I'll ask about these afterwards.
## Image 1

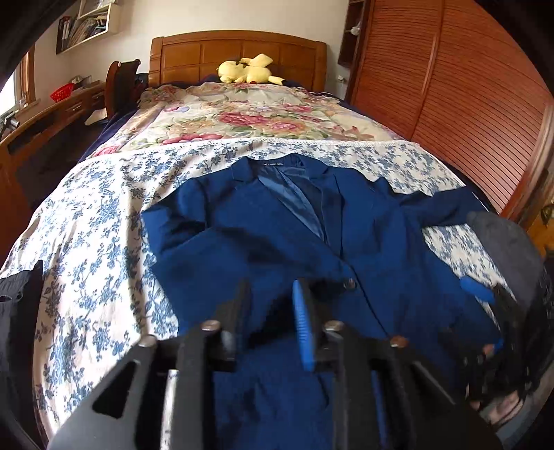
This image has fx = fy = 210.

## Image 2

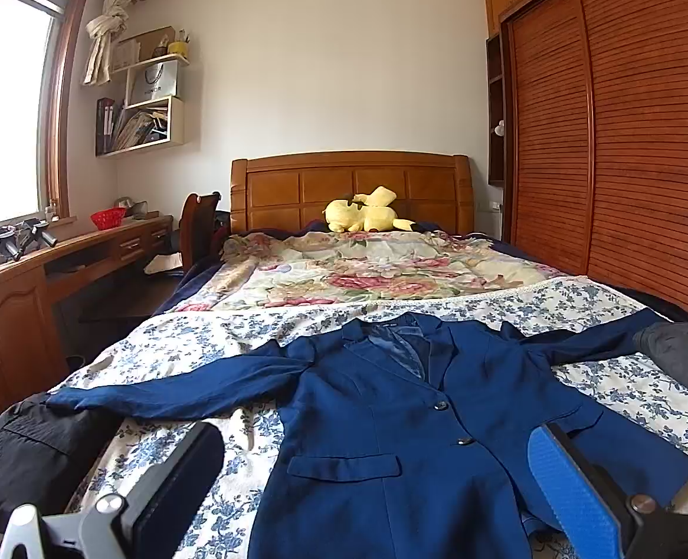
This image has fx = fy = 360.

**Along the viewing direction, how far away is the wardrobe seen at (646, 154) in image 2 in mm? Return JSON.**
{"answer_mm": 814}

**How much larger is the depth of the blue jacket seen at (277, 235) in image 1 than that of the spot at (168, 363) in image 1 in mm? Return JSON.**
{"answer_mm": 282}

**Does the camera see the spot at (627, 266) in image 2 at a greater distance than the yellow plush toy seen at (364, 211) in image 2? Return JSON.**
{"answer": false}

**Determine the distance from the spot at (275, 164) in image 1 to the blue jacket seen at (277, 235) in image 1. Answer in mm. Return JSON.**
{"answer_mm": 245}

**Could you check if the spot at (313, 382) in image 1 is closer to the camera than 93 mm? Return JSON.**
{"answer": false}

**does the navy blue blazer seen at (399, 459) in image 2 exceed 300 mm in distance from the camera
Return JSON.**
{"answer": true}

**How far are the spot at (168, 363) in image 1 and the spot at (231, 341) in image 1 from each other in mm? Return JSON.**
{"answer_mm": 27}

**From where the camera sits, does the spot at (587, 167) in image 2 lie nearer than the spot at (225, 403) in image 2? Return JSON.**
{"answer": false}

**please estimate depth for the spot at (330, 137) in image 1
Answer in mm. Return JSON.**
{"answer_mm": 734}

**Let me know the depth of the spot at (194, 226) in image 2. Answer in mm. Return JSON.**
{"answer_mm": 1441}

